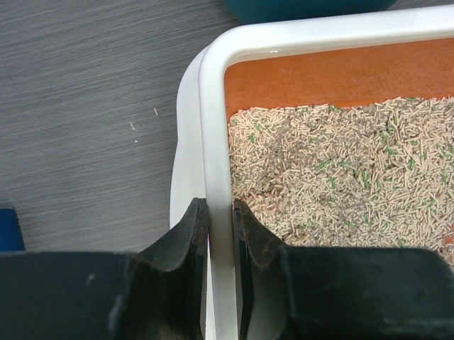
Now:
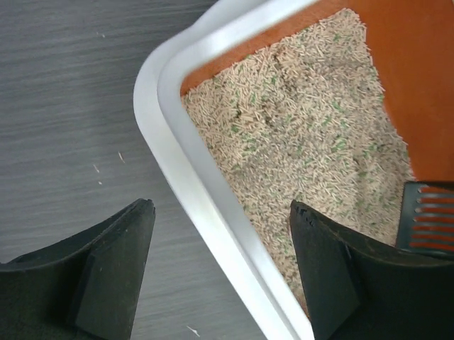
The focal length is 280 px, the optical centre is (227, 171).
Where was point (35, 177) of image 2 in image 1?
[74, 138]
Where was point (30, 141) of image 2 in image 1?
[71, 103]
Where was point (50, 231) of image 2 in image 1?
[86, 195]
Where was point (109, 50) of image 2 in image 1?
[145, 11]
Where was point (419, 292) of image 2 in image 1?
on the gripper
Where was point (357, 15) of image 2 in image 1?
out of view
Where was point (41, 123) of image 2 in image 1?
[82, 85]
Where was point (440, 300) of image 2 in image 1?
on the gripper
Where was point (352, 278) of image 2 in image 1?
on the gripper
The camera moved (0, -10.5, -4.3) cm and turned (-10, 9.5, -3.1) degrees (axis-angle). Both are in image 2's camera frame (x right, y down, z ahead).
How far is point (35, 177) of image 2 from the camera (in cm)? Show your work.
Same point in image 1: (74, 138)
Lens distortion: small
Without the rotation = (74, 138) rotated by (10, -9.5, 3.1) degrees = (2, 68)
Parallax in y = 68 − 177 = -109 px
Pixels from centre = 68 − 171 = -103 px
Depth = (focal length × move down − pixels from centre × move ahead) / parallax = (280 × (-10.5) − (-103) × (-4.3)) / (-109) = (-2940 − 442.9) / (-109) = -3382.9 / (-109) = 31.0 cm
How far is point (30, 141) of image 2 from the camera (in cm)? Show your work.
Same point in image 1: (71, 103)
Lens distortion: small
Without the rotation = (71, 103) rotated by (10, -9.5, 3.1) degrees = (-5, 24)
Parallax in y = 24 − 141 = -117 px
Pixels from centre = 24 − 171 = -147 px
Depth = (focal length × move down − pixels from centre × move ahead) / parallax = (280 × (-10.5) − (-147) × (-4.3)) / (-117) = (-2940 − 632.1) / (-117) = -3572.1 / (-117) = 30.5 cm
